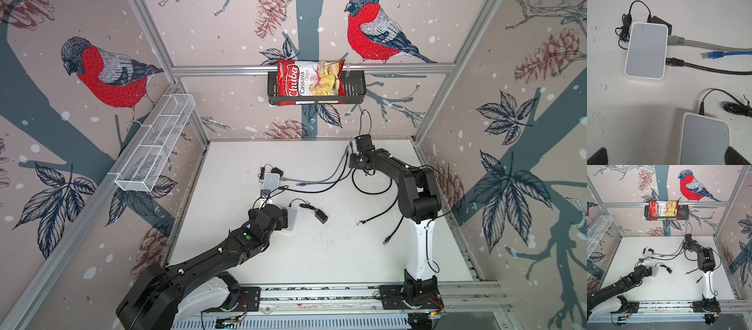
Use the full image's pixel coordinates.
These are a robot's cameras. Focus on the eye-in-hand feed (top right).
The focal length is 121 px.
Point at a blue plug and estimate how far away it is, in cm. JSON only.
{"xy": [710, 55], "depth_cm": 25.3}
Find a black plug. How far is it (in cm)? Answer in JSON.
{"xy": [675, 62], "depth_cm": 22.1}
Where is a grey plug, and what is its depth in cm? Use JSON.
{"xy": [675, 40], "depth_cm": 23.1}
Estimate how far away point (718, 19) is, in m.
0.322
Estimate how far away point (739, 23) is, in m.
0.319
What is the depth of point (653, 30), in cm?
22.6
